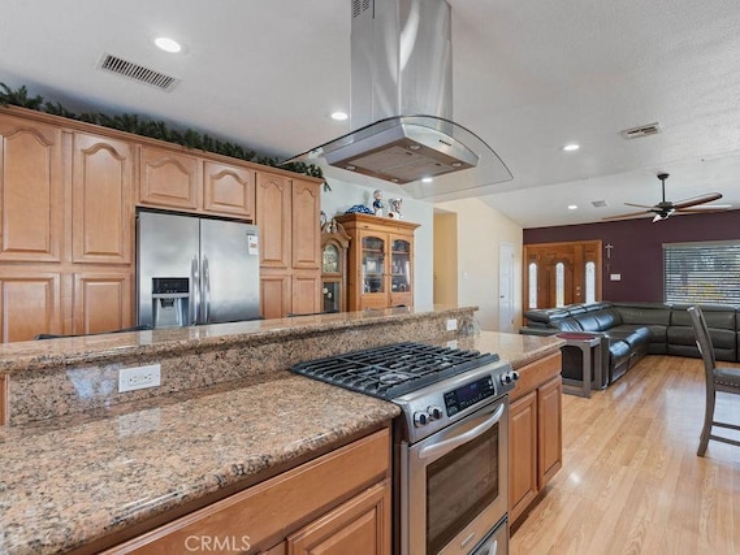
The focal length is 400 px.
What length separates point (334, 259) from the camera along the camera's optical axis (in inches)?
165

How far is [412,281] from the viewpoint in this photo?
4971 millimetres

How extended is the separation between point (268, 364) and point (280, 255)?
6.90 feet

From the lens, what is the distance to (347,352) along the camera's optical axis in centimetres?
182

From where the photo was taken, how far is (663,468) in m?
2.55

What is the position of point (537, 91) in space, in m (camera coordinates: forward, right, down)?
(2.48, 1.05, -1.17)

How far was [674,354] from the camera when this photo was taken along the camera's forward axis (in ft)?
19.8

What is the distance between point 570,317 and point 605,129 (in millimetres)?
2838

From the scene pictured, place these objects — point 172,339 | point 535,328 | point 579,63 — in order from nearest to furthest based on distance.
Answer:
point 172,339
point 579,63
point 535,328

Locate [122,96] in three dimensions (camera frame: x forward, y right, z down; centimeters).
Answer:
(254, -157, -115)

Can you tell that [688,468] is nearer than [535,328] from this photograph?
Yes

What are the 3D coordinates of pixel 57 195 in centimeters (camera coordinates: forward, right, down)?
(238, -186, -49)

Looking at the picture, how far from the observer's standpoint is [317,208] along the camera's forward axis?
3836 millimetres

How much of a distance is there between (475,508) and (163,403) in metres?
1.18

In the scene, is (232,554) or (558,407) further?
(558,407)

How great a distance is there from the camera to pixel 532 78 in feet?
7.58

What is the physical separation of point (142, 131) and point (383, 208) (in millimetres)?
2719

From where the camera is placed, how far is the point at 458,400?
1330 mm

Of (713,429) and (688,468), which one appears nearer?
(688,468)

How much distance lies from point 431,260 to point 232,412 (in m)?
4.84

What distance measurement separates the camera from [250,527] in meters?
0.82

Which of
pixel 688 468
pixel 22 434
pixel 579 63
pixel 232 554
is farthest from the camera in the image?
pixel 688 468

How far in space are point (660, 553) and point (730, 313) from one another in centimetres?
583
